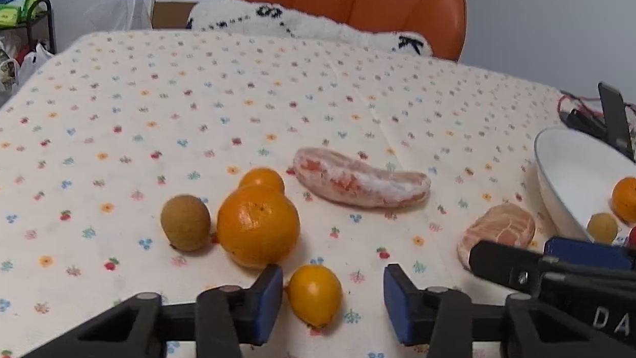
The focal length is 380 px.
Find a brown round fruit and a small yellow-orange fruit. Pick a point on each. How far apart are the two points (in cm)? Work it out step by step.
Brown round fruit: pixel (186, 222), depth ~ 16.8 cm
Small yellow-orange fruit: pixel (314, 295), depth ~ 15.6 cm
Difference across the image ~ 6.8 cm
Depth difference = 16.8 - 15.6 = 1.2 cm
Distance = sqrt(difference across the image**2 + depth difference**2) = sqrt(6.8**2 + 1.2**2) = 6.9 cm
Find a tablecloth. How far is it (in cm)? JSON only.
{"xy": [287, 107], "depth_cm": 30.6}
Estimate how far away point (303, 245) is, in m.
0.199
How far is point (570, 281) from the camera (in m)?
0.112
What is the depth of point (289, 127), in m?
0.283
